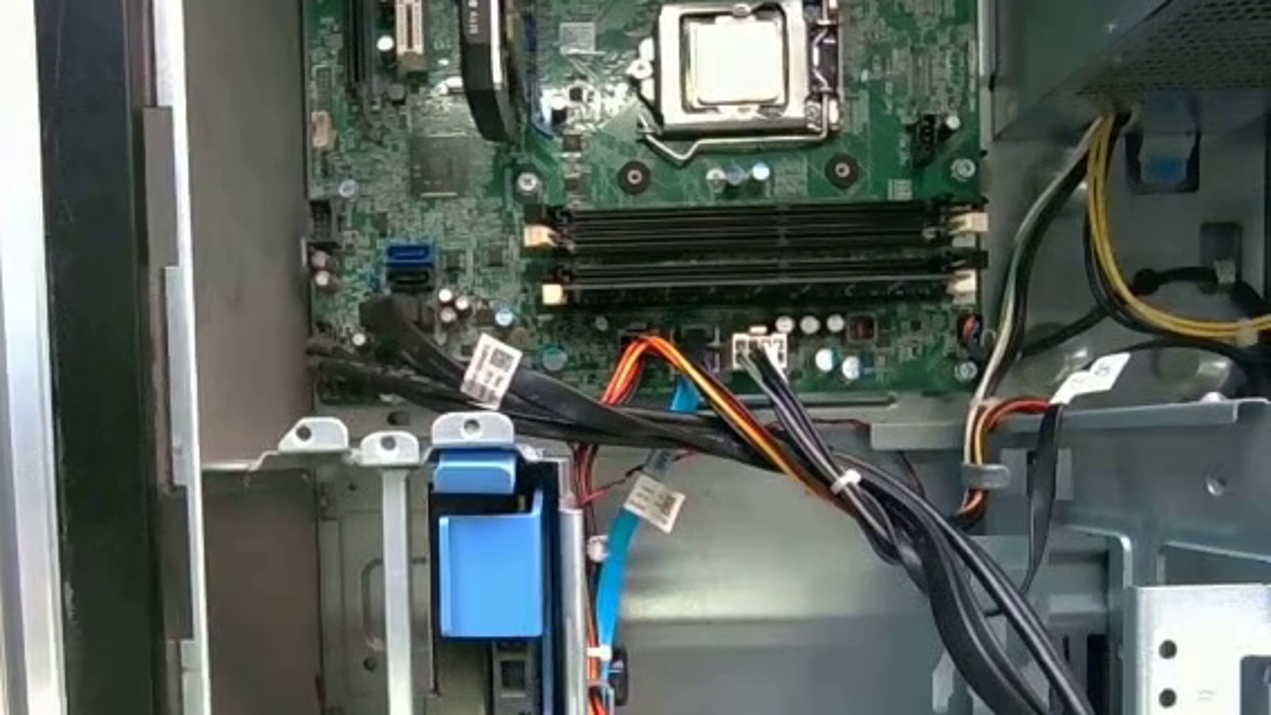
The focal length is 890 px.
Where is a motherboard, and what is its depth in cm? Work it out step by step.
Position in the image: (581, 146)
Edge pixels: (308, 169), (980, 169)
Size in the image = 980 - 308 = 672 px
Physical size ≈ 24.4 cm
Distance = focal length * physical size / size in the image = 890 * 24.4 / 672 = 32.3 cm
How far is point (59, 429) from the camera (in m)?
0.17
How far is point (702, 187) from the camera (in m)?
0.32
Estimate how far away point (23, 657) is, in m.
0.35
